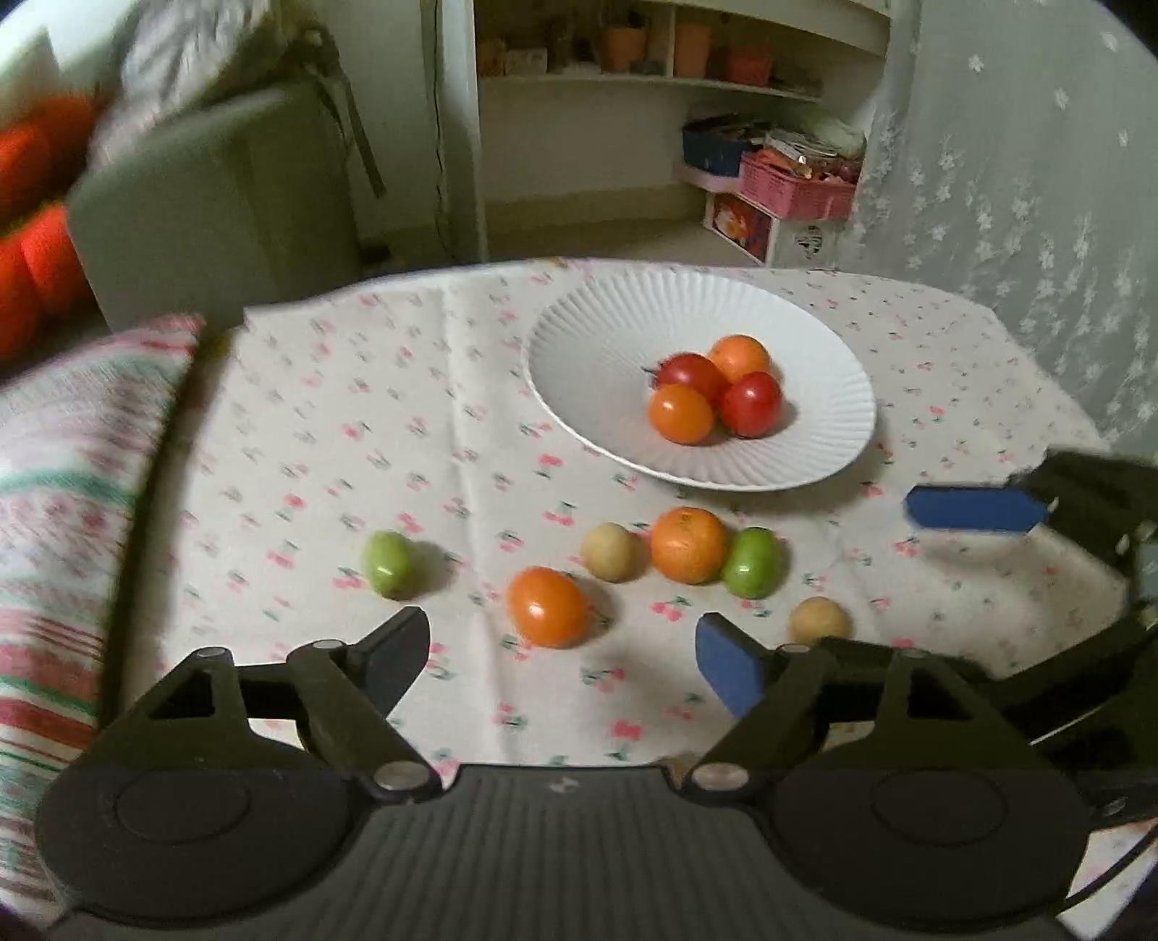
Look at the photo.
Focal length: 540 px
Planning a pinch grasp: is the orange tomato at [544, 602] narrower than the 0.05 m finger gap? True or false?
True.

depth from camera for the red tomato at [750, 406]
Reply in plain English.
0.275 m, roughly.

